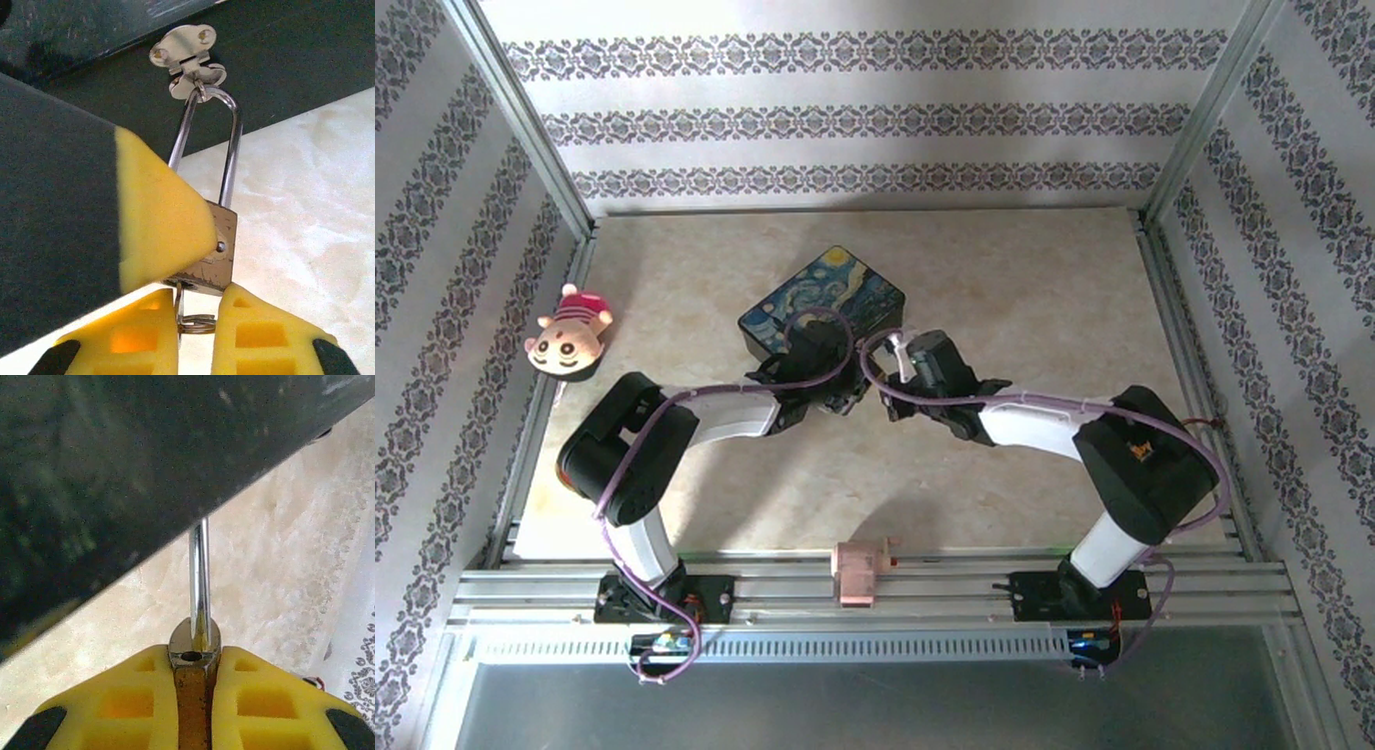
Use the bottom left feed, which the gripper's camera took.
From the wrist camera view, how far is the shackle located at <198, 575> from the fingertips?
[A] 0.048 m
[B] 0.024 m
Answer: B
